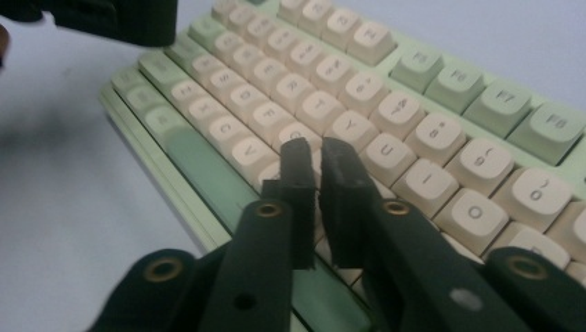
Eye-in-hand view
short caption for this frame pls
Dark gripper over a pastel keyboard
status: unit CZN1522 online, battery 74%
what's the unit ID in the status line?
The unit ID is CZN1522.
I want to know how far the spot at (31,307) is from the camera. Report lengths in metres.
Approximately 0.137 m.
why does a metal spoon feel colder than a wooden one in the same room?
Metal conducts heat away from your hand faster than wood does, so it feels colder at the same temperature.
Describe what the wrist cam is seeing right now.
A green and cream keyboard sits at an angle on a plain, pale surface. Dark gripper fingers with brass-coloured fasteners reach in from the bottom and cover some of the keys. Another dark object pokes in at the top left.
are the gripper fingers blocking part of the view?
Yes, they cover some of what's behind them near the bottom centre.
